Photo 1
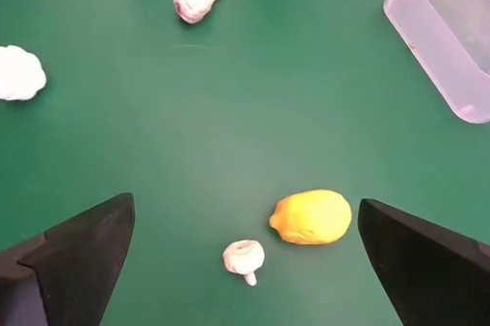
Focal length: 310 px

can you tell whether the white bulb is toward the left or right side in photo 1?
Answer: left
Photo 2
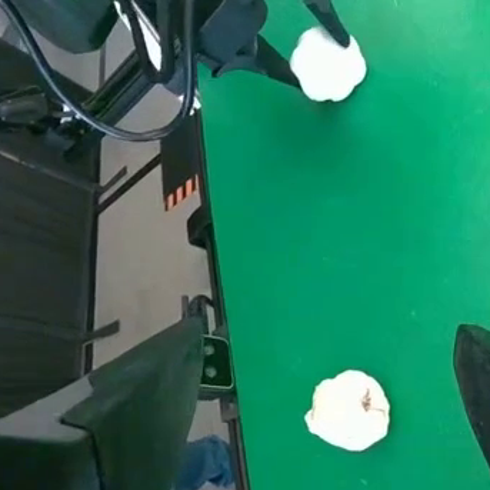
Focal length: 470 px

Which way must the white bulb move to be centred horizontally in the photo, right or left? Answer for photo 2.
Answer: left
